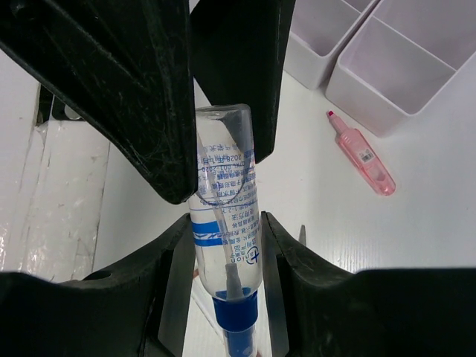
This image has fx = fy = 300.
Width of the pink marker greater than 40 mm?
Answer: No
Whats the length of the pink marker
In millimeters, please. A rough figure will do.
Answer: I make the pink marker about 117 mm.
